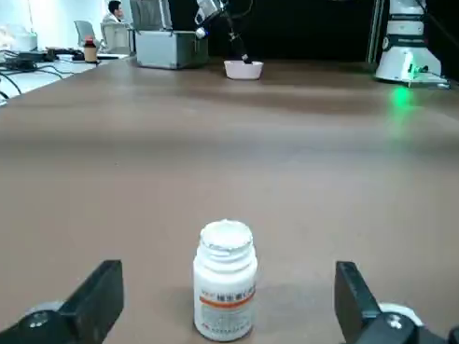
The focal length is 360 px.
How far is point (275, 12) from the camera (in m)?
1.74
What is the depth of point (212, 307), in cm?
18.1
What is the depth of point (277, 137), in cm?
53.8
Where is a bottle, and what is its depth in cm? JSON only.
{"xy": [225, 264], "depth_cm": 17.7}
